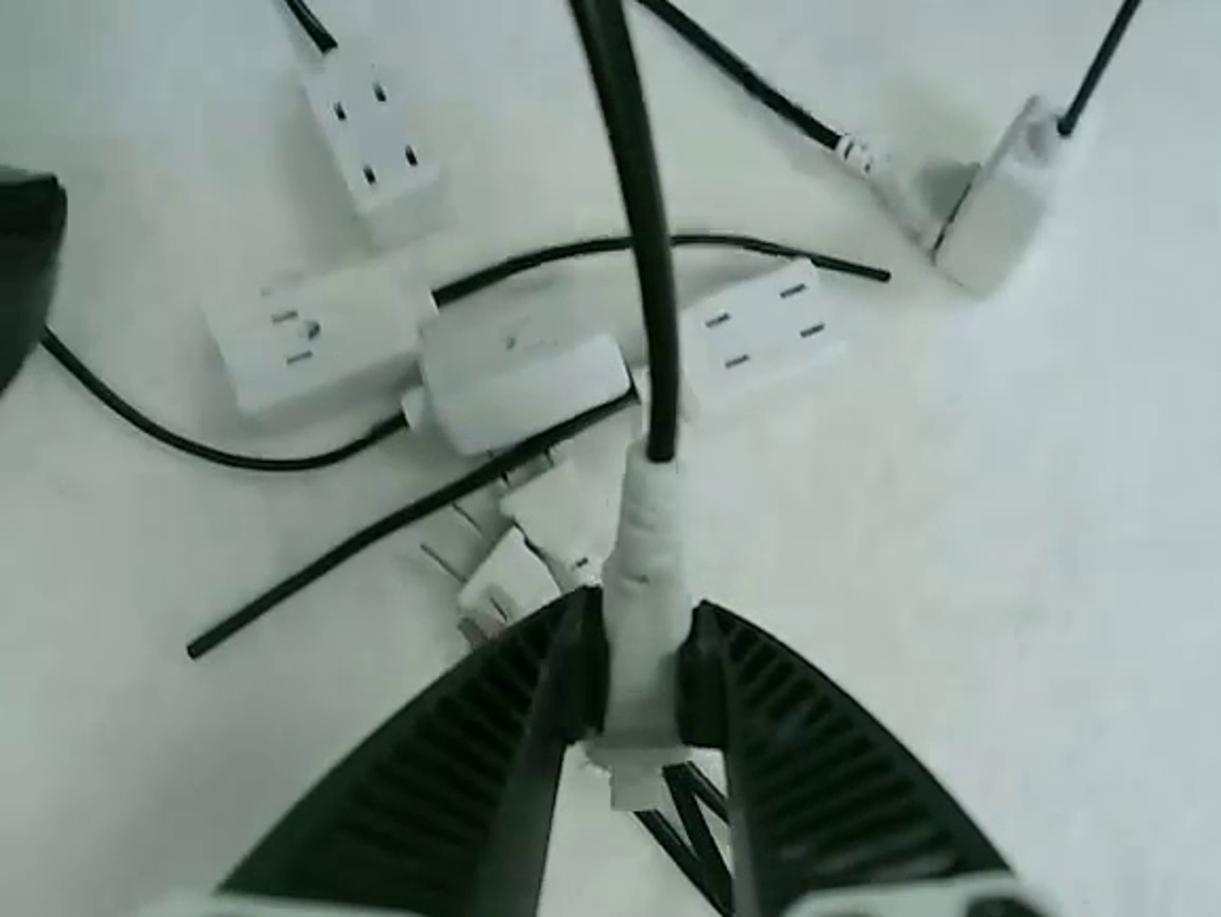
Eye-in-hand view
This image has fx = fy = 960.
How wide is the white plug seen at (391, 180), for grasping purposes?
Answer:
Roughly 0.022 m.
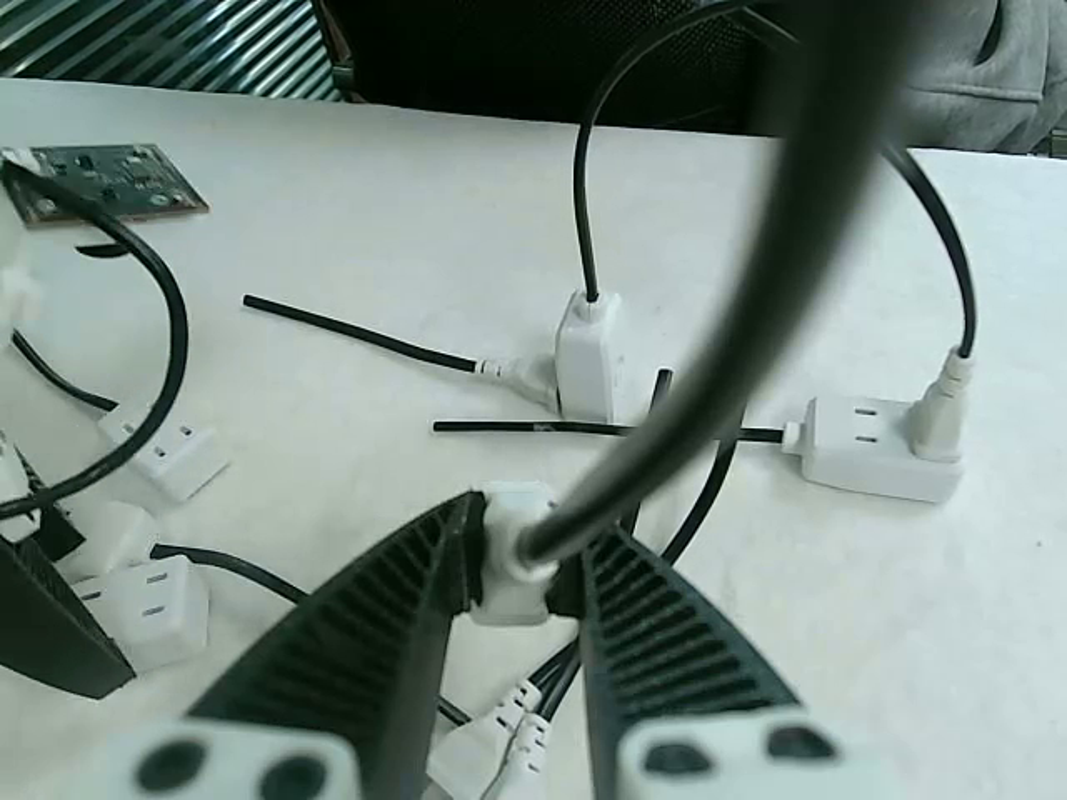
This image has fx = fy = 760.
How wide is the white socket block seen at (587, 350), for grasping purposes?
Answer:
Roughly 0.022 m.
